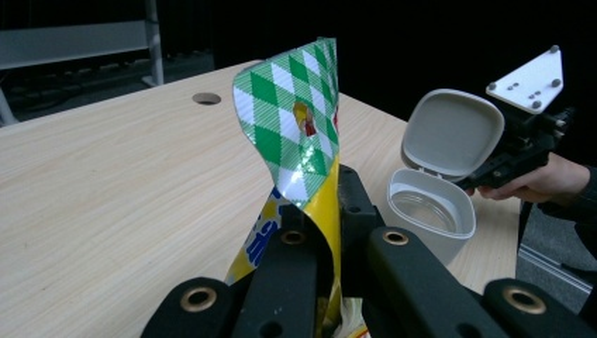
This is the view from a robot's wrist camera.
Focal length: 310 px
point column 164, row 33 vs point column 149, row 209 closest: Point column 149, row 209
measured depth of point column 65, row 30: 145.1 cm
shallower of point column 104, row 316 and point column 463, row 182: Point column 104, row 316
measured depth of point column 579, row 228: 40.9 cm
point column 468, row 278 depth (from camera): 33.1 cm
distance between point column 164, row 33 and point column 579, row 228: 254.5 cm
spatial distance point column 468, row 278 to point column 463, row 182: 10.7 cm
